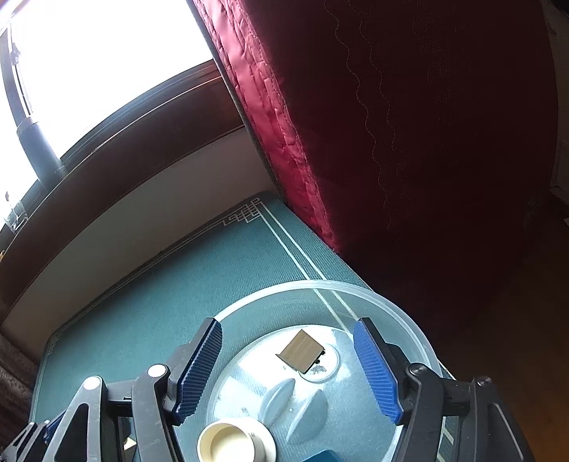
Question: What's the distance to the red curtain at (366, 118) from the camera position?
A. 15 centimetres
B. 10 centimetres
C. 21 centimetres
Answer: C.

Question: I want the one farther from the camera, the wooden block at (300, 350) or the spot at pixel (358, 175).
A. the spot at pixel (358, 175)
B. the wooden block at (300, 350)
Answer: A.

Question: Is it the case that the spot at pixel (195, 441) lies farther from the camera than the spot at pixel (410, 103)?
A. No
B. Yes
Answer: A.

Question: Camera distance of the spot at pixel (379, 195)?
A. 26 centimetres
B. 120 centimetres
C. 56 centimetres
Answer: A.

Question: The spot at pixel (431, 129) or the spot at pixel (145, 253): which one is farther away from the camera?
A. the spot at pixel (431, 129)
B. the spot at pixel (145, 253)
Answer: B.

